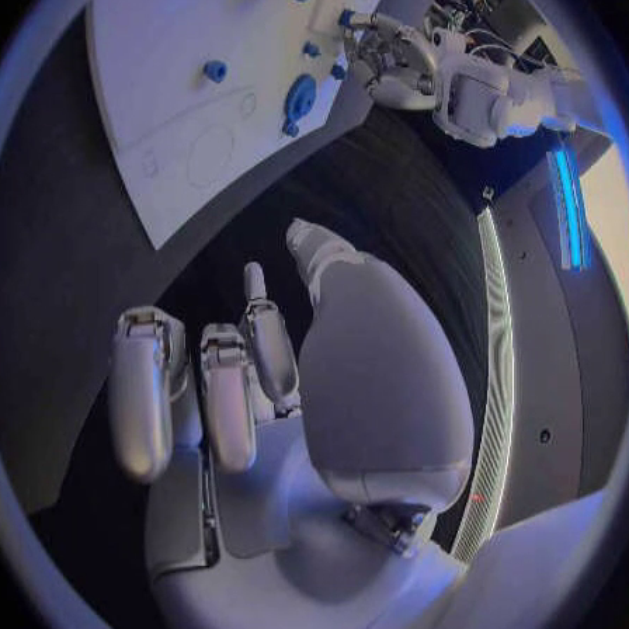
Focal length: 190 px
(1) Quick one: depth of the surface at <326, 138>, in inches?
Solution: 16.6
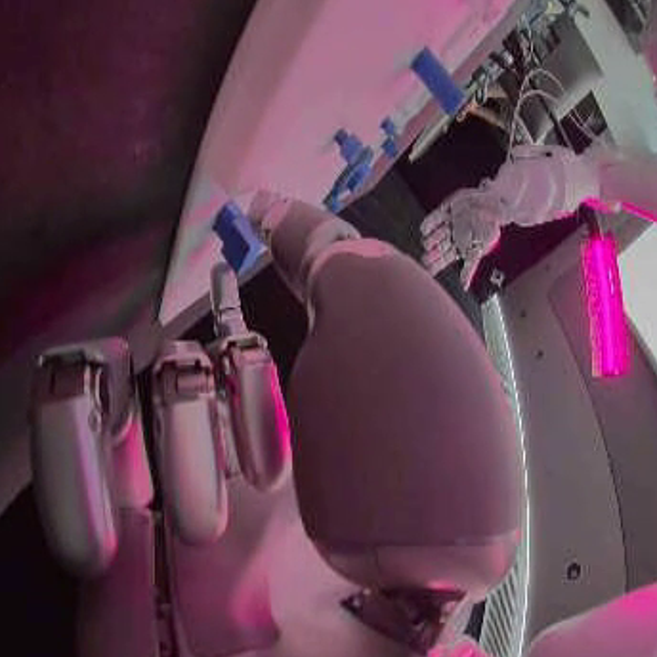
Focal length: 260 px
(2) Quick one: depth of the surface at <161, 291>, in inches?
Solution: 5.4
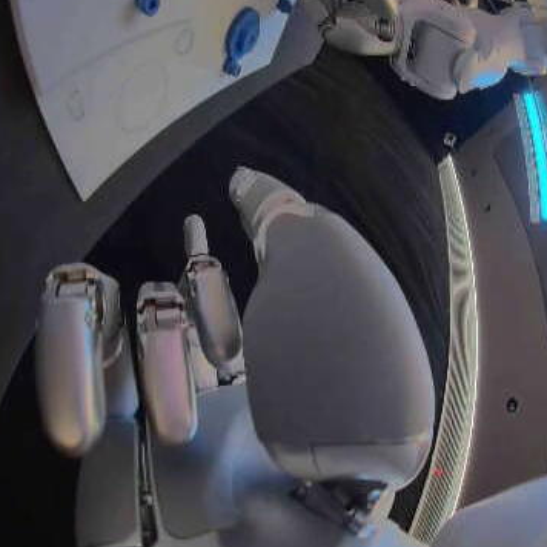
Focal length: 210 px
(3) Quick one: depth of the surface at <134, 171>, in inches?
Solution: 8.3
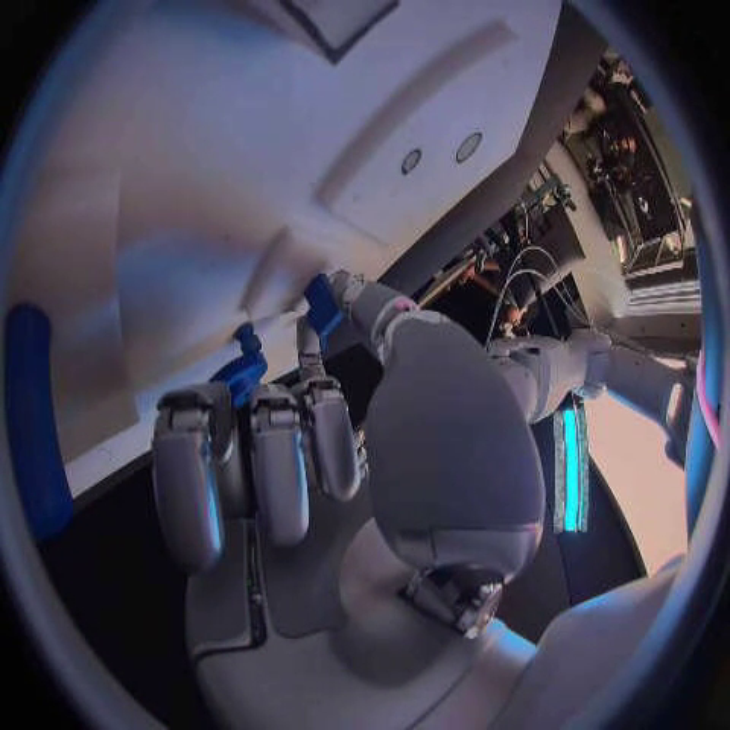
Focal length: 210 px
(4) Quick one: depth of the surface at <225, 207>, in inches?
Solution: 2.1
